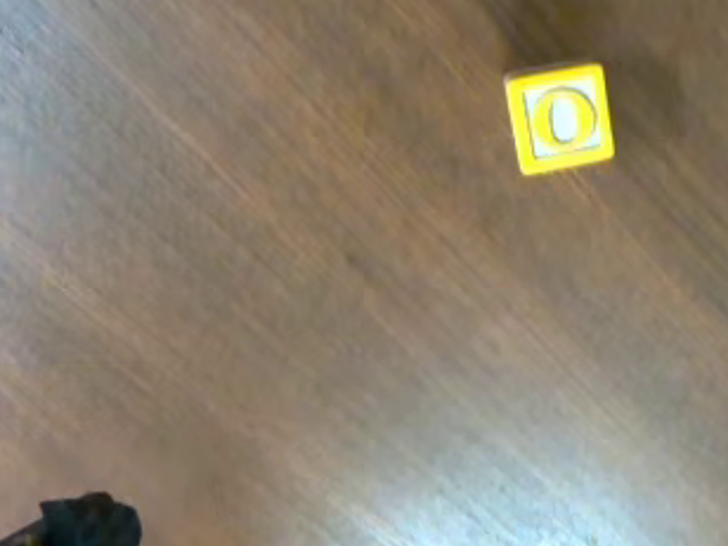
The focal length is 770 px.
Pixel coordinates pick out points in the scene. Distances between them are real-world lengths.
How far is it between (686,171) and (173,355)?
207mm

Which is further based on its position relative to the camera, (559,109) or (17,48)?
(17,48)

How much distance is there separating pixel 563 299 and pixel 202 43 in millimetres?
157

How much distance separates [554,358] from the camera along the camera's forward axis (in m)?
0.293

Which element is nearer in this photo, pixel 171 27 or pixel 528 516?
pixel 171 27

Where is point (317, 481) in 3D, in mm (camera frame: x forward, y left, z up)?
(327, 17, -86)

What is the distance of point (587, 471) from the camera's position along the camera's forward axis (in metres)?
0.308

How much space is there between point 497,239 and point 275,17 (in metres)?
0.109

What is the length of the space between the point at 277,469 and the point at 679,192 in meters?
0.195

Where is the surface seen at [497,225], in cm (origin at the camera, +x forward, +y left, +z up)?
(27.9, -4.9, 1.7)

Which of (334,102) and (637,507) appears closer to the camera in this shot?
(334,102)

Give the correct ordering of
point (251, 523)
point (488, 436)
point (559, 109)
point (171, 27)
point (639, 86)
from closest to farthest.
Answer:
point (559, 109)
point (639, 86)
point (171, 27)
point (488, 436)
point (251, 523)

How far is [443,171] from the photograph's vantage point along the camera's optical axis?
0.905 feet

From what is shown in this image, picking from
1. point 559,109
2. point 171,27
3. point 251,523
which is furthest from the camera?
point 251,523

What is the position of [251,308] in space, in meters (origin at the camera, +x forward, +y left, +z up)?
(0.305, 0.041, -0.013)

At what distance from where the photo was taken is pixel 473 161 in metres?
0.273

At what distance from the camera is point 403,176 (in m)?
0.279

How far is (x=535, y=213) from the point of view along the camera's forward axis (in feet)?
0.905

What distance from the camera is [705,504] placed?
1.001ft

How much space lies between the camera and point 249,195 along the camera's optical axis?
29.0cm

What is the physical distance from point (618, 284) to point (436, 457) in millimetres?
103

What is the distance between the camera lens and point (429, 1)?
0.258 metres

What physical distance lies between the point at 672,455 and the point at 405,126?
171 millimetres
